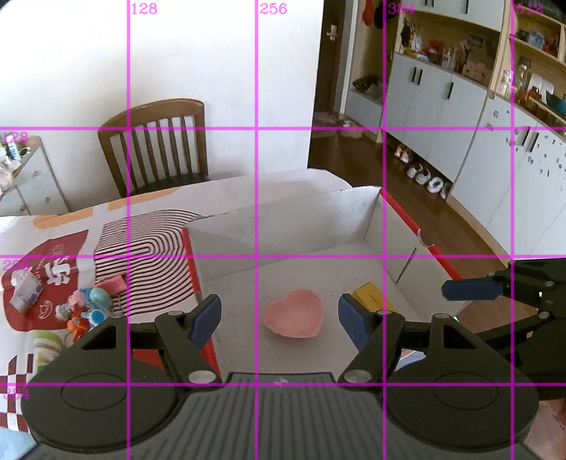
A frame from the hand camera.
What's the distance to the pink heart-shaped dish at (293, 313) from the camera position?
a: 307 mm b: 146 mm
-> a
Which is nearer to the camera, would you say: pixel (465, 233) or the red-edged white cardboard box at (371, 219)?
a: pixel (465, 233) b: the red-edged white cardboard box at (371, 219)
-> b
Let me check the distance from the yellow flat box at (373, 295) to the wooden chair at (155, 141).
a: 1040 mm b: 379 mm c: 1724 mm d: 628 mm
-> a
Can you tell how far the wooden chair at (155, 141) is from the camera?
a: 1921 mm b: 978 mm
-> b
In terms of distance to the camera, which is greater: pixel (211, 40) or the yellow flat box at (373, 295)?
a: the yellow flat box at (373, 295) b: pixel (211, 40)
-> b
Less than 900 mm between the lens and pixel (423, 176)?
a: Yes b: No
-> b
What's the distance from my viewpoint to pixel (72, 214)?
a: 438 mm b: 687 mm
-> a
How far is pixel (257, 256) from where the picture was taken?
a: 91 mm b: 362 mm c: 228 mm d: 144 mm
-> b
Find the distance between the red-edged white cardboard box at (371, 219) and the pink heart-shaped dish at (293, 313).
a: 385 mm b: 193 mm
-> b
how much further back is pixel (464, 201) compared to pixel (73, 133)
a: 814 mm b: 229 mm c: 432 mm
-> a
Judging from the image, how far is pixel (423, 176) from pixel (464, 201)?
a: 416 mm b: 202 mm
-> a
